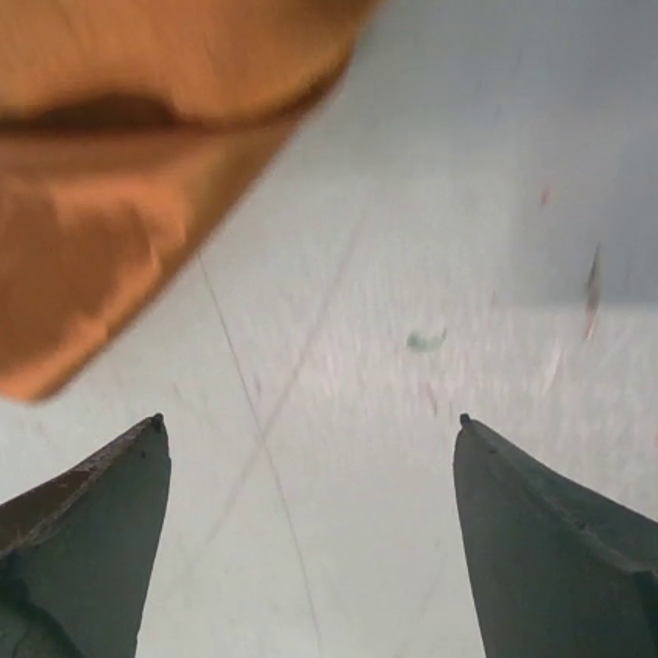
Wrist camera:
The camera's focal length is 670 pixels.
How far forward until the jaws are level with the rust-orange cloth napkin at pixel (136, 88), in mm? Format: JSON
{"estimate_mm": 75}

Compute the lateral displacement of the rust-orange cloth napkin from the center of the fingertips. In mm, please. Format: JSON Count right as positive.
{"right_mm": -43}

